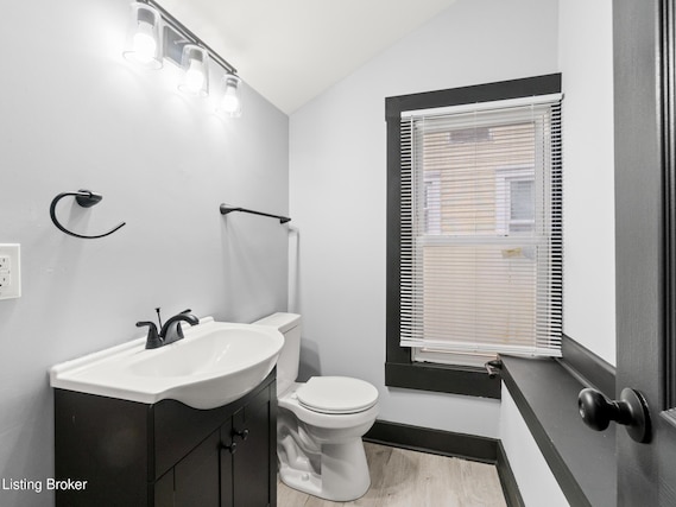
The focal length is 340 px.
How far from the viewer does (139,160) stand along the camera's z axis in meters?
1.22

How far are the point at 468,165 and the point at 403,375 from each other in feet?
4.22

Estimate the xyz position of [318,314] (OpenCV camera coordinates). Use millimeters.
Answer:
(-125, 399, 2241)

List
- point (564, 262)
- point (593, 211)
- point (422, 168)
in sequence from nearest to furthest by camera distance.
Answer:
1. point (593, 211)
2. point (564, 262)
3. point (422, 168)

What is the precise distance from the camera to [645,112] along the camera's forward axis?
0.46 meters

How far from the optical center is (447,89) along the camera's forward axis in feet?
6.43

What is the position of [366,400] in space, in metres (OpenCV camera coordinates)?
(0.14, 0.72, 1.67)

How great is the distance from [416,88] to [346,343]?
162 centimetres

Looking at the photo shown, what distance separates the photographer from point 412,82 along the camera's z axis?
6.67 ft

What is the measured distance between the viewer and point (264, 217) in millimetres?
2016

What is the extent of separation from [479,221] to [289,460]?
5.49ft

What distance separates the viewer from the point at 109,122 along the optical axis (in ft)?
3.64

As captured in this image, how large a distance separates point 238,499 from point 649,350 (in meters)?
1.26

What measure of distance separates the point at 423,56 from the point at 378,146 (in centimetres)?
58

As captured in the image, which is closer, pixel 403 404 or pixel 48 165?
pixel 48 165

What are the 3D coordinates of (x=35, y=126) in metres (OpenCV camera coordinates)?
(-0.81, -0.34, 0.91)

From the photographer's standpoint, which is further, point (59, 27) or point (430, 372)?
point (430, 372)

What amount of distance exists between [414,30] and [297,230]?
1.40 meters

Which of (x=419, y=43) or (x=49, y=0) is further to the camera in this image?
(x=419, y=43)

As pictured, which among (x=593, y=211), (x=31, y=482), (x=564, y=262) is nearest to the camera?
(x=31, y=482)

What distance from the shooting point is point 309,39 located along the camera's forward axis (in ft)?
5.86

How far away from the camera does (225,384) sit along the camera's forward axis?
914 millimetres

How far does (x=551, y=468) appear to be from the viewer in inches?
39.9
